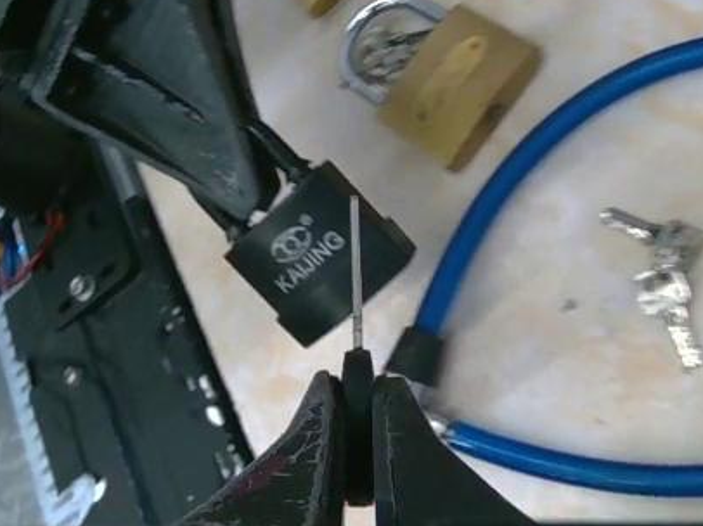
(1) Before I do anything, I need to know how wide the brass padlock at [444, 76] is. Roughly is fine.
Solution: roughly 6 cm
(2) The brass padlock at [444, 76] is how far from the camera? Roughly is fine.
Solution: roughly 34 cm
